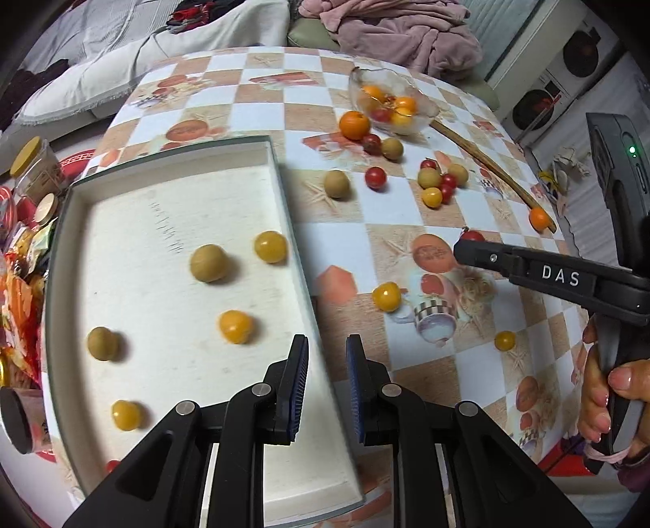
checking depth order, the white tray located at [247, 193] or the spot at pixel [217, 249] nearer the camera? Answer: the spot at pixel [217, 249]
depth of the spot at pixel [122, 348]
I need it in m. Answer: 0.133 metres
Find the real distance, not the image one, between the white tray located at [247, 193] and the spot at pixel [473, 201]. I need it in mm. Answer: 270 millimetres
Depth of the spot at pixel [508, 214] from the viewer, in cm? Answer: 28.9 centimetres
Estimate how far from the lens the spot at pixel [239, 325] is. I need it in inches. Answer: 5.8 inches
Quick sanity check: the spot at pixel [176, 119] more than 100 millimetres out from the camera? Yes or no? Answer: yes
